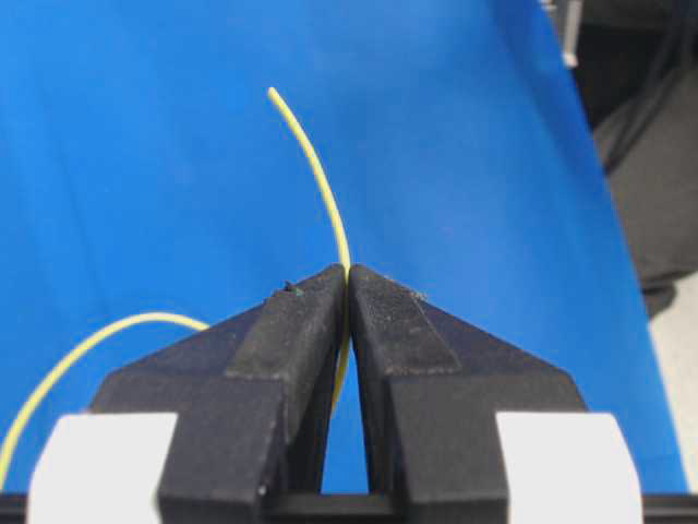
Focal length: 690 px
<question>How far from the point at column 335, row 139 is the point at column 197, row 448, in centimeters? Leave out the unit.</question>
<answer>21.7</answer>
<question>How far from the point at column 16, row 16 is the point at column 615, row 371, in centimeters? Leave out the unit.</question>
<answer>27.3</answer>
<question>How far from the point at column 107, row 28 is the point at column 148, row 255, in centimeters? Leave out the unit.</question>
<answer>8.7</answer>
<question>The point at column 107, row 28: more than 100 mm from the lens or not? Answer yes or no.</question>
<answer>yes</answer>
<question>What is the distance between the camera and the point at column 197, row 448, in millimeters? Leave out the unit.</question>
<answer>69</answer>
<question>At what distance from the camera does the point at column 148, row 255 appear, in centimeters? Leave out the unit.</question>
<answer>25.5</answer>
